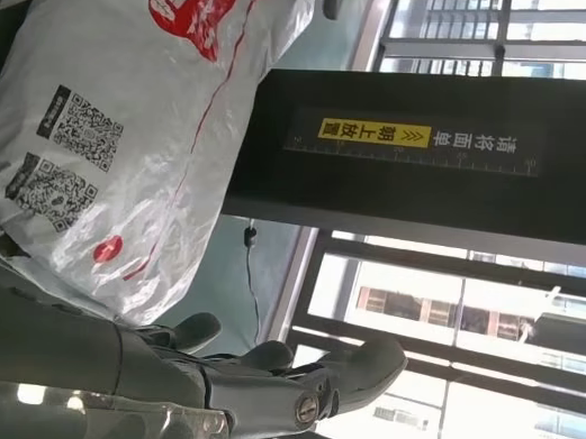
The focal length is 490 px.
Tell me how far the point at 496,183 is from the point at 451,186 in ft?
0.105

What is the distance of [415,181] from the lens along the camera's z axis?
385mm

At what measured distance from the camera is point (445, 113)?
0.406m

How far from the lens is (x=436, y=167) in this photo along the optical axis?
0.385 meters

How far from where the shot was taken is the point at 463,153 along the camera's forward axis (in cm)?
38.5

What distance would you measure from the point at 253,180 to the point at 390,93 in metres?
0.142

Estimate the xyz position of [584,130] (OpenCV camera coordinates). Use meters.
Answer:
(0.218, -0.066, 0.370)

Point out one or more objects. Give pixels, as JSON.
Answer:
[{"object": "package", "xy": [138, 103]}]

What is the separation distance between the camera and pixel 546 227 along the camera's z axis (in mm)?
344

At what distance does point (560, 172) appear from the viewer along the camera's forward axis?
35.9 centimetres

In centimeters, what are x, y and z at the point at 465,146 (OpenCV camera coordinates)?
(13.5, -5.7, 38.7)

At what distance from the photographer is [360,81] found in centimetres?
44.4

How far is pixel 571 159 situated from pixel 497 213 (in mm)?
69

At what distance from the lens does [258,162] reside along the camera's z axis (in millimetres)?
428
